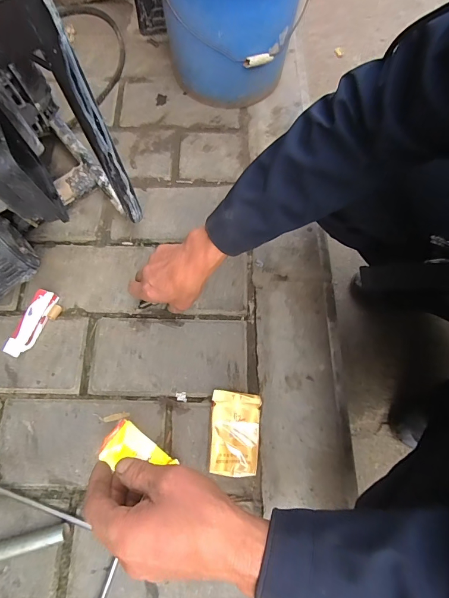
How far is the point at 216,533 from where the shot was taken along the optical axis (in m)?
0.250

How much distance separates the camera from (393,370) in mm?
704

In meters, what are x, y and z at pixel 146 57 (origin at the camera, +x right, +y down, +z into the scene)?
(-0.171, -0.533, 0.734)

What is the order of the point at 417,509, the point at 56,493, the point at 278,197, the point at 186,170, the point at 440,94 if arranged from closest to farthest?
the point at 440,94 → the point at 417,509 → the point at 278,197 → the point at 56,493 → the point at 186,170

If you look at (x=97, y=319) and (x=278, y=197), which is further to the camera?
(x=97, y=319)

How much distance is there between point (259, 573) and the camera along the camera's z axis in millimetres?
246

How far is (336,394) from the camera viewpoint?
0.523 metres

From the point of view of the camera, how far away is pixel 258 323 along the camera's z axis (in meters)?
0.549

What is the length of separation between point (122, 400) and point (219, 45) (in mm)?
581

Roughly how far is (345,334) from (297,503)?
0.355m

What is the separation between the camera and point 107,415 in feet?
1.645

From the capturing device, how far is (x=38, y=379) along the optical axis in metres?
0.518

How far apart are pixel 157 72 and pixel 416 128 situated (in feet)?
2.114

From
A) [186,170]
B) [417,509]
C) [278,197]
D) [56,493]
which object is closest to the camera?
[417,509]

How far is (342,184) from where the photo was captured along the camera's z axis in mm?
344

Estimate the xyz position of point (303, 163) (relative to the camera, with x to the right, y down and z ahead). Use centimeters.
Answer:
(7.7, -13.4, 33.3)

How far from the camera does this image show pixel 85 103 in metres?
0.316

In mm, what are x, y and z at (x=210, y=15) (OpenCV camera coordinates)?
(-22, -428, 501)

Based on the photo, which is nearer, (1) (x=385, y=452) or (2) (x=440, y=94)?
(2) (x=440, y=94)

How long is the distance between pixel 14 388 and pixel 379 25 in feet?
4.398

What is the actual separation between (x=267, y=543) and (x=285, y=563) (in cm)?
1.6

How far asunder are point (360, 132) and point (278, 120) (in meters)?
0.428

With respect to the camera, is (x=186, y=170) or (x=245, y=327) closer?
(x=245, y=327)
